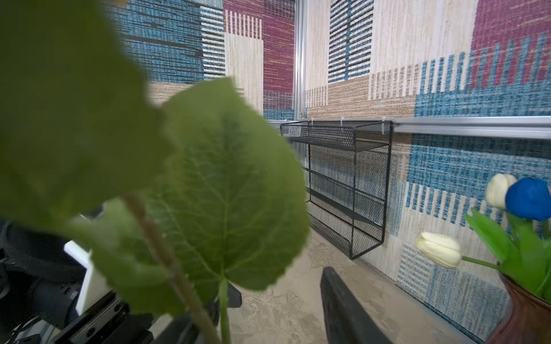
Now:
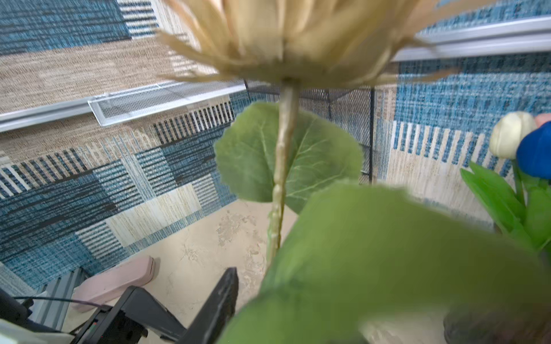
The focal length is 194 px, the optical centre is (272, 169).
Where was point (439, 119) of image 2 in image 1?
[446, 185]
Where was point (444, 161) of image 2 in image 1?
[453, 222]
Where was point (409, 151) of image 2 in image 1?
[420, 210]
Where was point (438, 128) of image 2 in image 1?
[446, 192]
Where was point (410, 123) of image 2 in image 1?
[421, 185]
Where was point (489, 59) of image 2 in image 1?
[482, 142]
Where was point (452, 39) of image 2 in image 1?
[453, 123]
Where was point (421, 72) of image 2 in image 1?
[430, 145]
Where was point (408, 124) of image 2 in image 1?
[419, 186]
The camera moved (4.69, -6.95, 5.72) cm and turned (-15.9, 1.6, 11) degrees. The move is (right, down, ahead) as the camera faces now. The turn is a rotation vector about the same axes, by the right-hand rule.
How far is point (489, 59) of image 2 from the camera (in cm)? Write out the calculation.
Same point in image 1: (482, 142)
Lens distortion: small, but non-square pixels can throw off triangulation
Estimated depth ~ 27.0 cm
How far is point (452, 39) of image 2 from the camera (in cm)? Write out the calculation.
Same point in image 1: (453, 123)
Lens distortion: small, but non-square pixels can throw off triangulation
Estimated depth ~ 25.7 cm
